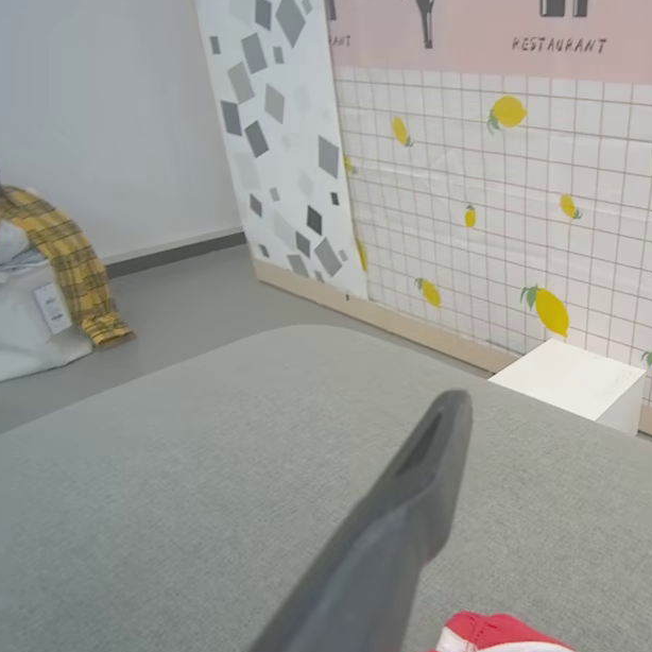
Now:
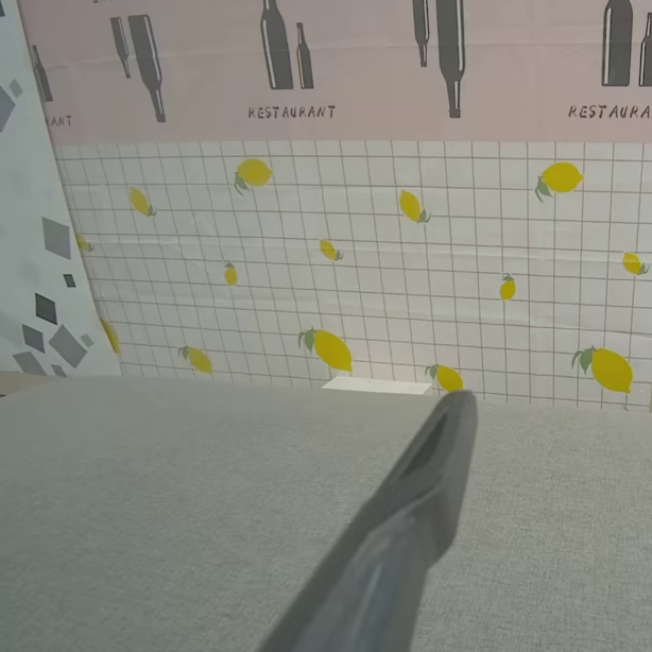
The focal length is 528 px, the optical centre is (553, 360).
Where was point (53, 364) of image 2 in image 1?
[315, 270]
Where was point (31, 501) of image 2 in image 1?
[237, 514]
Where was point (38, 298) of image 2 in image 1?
[309, 210]
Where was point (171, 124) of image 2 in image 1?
[437, 51]
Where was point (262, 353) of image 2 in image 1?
[485, 298]
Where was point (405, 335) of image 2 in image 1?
[629, 311]
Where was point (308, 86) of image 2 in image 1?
[581, 14]
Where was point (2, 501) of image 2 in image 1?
[213, 504]
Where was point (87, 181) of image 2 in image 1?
[358, 104]
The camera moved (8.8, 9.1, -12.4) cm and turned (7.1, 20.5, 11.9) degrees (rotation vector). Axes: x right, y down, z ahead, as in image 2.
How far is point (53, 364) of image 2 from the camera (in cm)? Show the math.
Same point in image 1: (315, 270)
Lens distortion: too large to triangulate
Depth ≈ 126.5 cm
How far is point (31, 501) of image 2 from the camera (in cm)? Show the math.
Same point in image 1: (237, 514)
Lens distortion: too large to triangulate
Depth ≈ 36.3 cm
